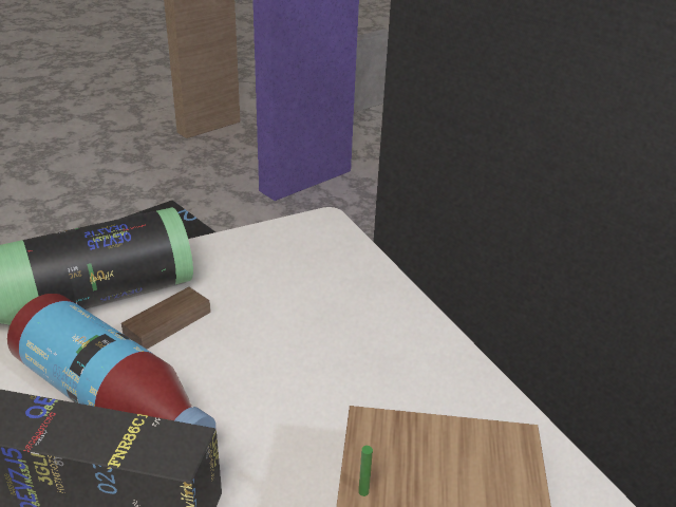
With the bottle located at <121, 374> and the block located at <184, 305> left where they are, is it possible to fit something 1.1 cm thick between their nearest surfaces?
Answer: Yep
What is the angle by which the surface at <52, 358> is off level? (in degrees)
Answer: 57 deg
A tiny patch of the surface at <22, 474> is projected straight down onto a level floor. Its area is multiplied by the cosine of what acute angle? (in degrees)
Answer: 90 deg
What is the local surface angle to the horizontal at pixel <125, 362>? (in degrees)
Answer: 4 deg
